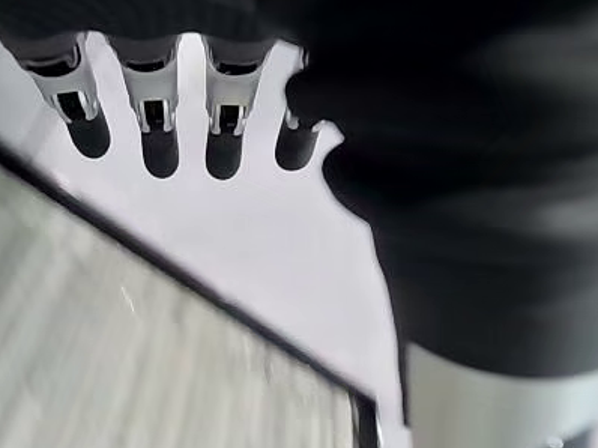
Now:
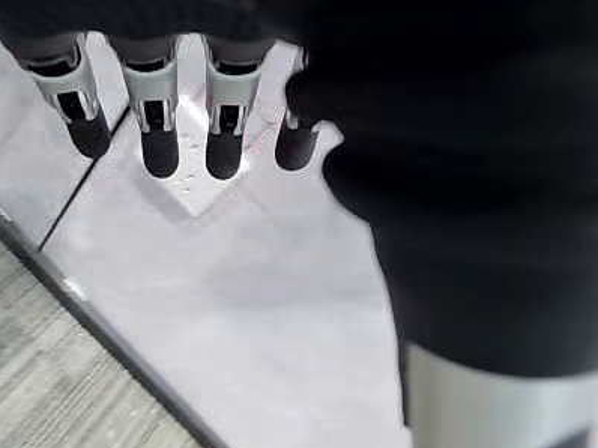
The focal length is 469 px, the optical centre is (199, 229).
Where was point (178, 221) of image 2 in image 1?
hidden
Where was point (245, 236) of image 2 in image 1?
hidden
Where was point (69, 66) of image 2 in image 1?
on the gripper
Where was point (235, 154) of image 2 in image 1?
on the gripper
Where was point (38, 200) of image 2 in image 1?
[11, 112]
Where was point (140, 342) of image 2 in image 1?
[121, 221]
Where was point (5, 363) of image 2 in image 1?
[29, 251]
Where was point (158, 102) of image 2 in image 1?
on the gripper
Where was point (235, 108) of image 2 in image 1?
on the gripper
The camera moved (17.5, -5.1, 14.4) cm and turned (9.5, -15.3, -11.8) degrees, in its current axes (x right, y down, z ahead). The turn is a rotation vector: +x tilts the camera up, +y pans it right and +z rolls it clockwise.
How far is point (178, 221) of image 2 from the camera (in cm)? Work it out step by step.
Same point in image 1: hidden, so can't triangulate
Estimated depth ~ 54.4 cm
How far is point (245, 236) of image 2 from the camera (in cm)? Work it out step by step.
Same point in image 1: hidden, so can't triangulate
Estimated depth ~ 49.7 cm
